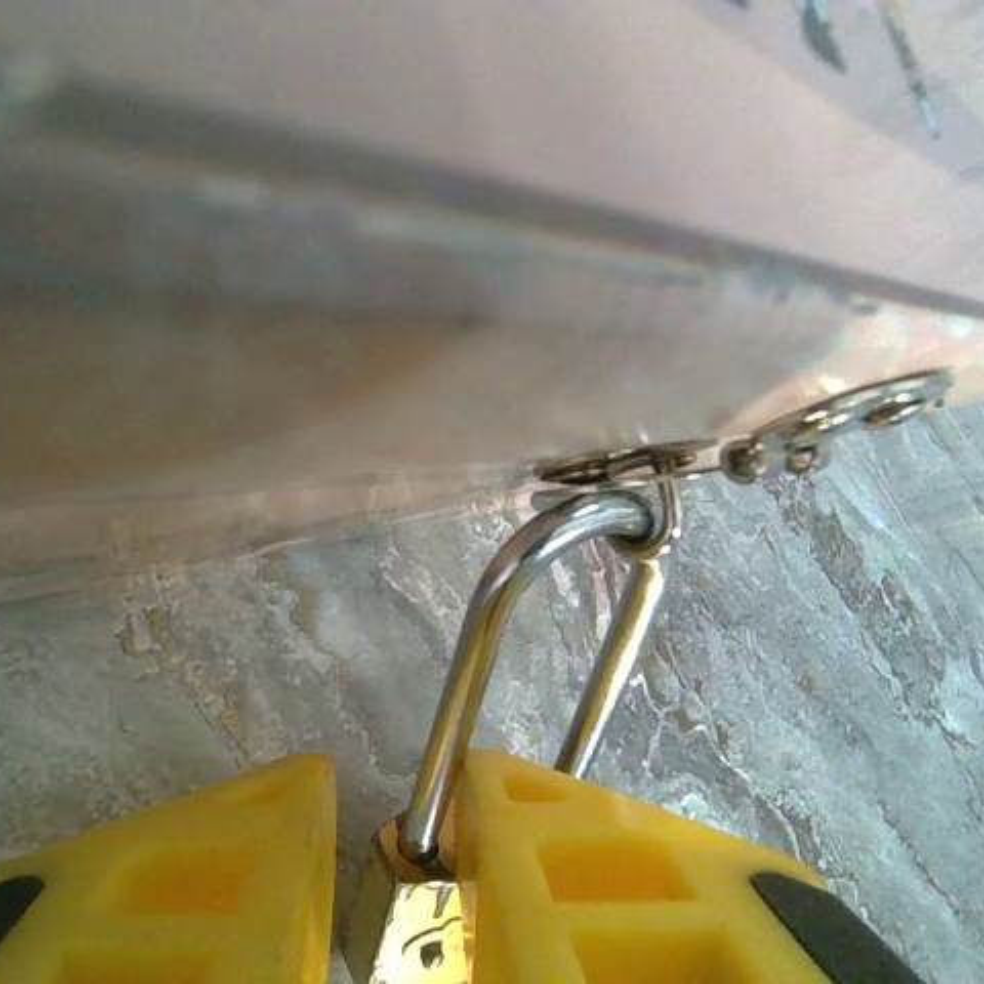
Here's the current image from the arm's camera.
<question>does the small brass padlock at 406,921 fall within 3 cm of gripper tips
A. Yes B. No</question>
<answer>A</answer>
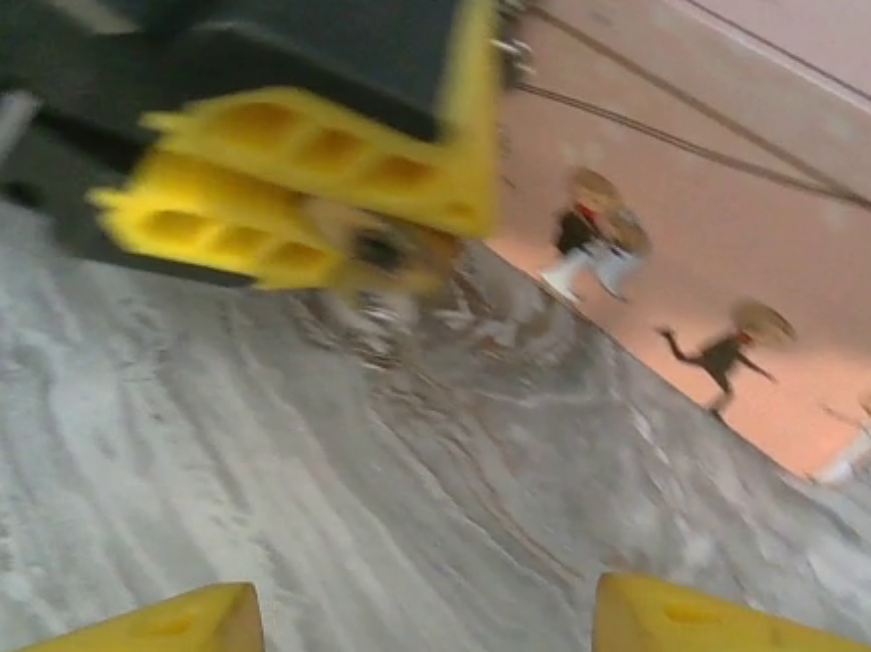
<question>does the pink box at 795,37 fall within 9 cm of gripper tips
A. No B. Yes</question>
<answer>A</answer>
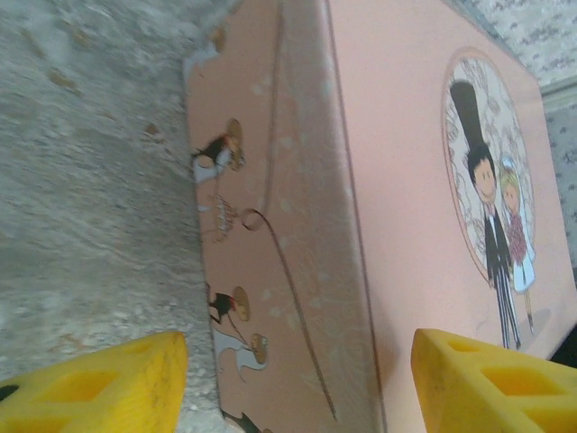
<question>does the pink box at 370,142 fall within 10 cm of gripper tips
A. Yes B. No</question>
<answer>A</answer>
